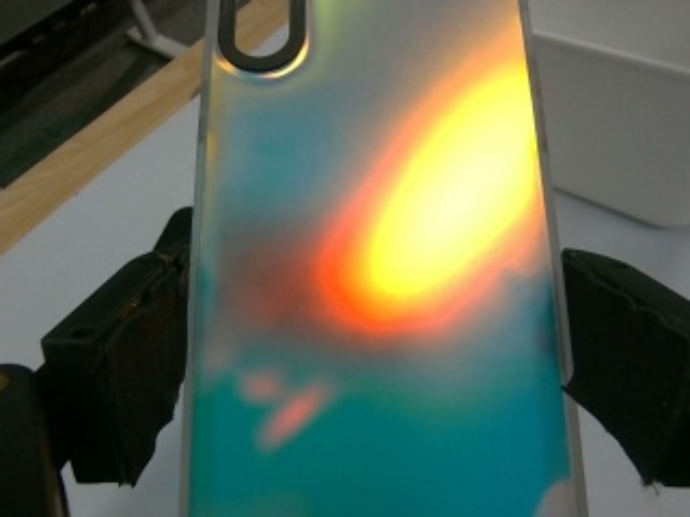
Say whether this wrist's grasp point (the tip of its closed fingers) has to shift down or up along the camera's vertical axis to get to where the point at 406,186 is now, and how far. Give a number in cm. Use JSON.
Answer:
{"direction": "up", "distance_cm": 2.1}

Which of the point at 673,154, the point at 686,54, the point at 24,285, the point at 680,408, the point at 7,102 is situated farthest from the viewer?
the point at 7,102

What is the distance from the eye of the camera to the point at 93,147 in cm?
40.0

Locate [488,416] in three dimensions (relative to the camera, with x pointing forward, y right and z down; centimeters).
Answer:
(7.9, 2.4, 2.6)

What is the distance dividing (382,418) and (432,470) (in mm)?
12

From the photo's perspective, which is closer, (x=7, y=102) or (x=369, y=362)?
(x=369, y=362)

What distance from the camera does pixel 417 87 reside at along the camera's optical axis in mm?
88

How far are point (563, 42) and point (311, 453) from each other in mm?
205

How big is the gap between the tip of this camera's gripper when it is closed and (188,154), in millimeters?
276

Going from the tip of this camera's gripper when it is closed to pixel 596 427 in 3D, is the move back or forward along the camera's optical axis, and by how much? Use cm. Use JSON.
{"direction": "forward", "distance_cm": 9.3}

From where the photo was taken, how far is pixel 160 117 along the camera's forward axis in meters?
0.41

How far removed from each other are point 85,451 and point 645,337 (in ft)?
0.28

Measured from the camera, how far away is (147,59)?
5.408ft

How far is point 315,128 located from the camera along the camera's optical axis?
0.09m

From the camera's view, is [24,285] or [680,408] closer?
[680,408]

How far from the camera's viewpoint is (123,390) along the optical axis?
0.07 meters

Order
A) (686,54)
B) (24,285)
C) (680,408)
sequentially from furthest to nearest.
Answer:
(24,285) → (686,54) → (680,408)

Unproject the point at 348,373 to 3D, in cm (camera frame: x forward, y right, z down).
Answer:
(7.9, 0.0, 1.9)

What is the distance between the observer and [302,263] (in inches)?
3.20

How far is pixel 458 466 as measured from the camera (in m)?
0.08

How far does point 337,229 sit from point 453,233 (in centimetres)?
2.1

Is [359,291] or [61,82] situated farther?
[61,82]

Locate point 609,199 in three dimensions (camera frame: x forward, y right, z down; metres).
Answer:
(0.255, 0.142, -0.032)

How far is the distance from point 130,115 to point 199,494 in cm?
42.0

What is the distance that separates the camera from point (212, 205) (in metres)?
0.08

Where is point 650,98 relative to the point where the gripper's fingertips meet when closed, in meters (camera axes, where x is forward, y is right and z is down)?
(0.086, 0.122, -0.075)

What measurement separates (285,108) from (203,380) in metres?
0.05
